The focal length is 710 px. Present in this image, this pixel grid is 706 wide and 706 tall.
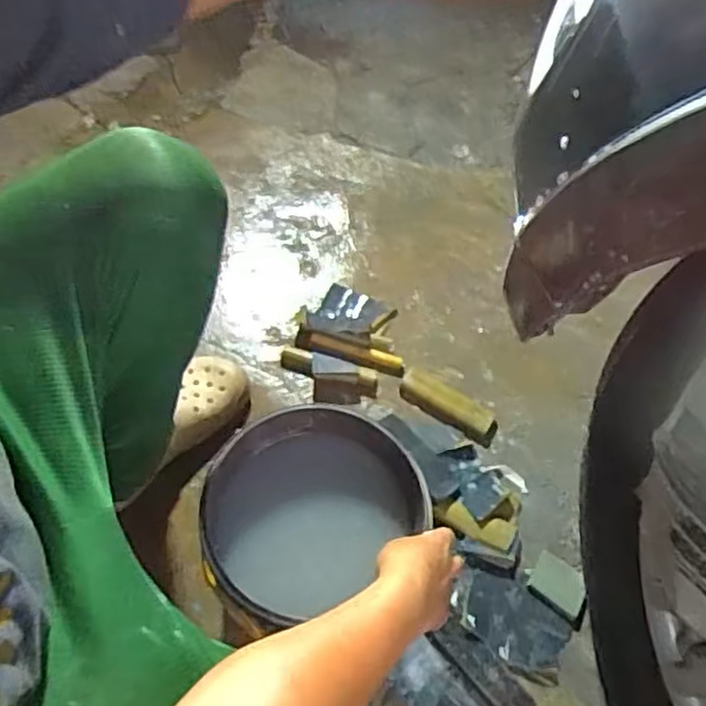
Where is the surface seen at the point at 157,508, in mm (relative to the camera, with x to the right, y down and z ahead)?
(-260, 207, 946)

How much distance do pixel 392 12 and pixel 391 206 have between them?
1.545 feet

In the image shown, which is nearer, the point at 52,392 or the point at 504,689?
the point at 52,392

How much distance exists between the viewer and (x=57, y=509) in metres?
0.53

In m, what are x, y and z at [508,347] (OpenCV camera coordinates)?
(0.248, -0.008, 1.135)

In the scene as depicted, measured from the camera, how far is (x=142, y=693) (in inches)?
19.62

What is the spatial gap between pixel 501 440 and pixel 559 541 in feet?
0.54

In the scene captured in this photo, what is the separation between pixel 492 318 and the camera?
1.16 meters

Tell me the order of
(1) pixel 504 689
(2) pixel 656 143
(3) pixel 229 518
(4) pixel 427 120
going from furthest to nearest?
(4) pixel 427 120 → (1) pixel 504 689 → (3) pixel 229 518 → (2) pixel 656 143

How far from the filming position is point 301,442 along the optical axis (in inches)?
32.00

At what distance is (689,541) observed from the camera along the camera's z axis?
69.5 centimetres

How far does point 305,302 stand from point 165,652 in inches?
27.24

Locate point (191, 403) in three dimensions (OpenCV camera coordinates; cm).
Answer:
(-21.9, 6.8, 96.7)

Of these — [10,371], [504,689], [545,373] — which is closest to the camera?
[10,371]

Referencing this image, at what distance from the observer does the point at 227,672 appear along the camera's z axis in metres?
0.48

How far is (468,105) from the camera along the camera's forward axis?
147.3 cm

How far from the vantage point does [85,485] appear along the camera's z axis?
1.771 ft

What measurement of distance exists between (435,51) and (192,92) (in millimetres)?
503

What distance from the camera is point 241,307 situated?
111.2 cm

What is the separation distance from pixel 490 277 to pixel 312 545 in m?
0.61

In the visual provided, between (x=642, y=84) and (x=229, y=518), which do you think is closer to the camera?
(x=642, y=84)

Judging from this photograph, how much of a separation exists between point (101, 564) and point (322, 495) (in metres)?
0.32

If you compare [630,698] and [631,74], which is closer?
[631,74]
